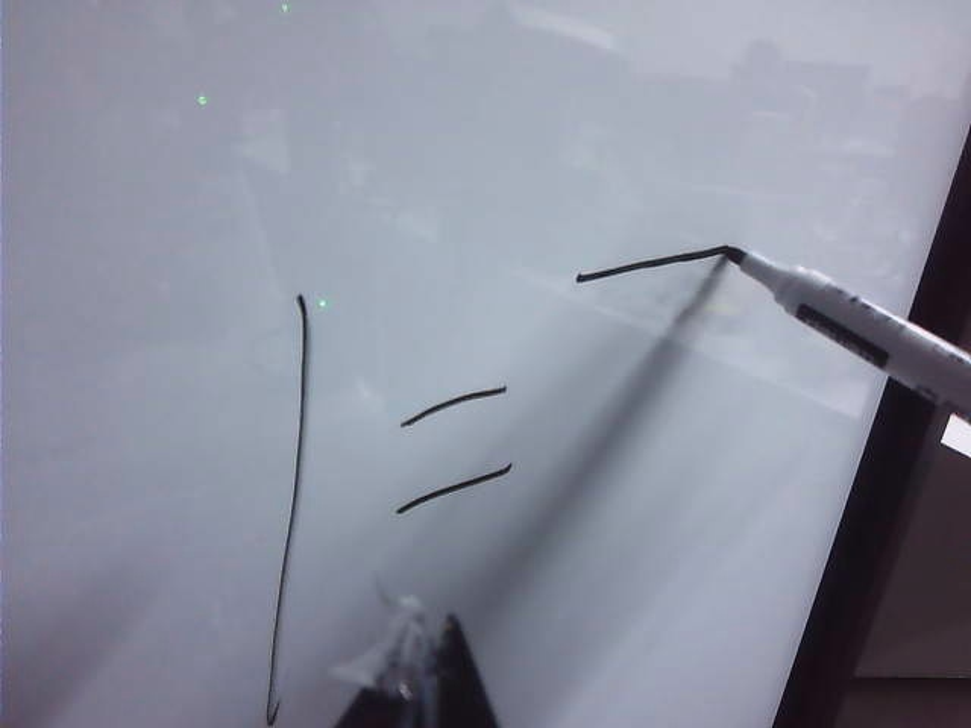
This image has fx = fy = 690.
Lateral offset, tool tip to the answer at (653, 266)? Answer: About 56 mm right, I think.
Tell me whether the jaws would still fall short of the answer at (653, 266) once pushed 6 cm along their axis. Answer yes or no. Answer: yes
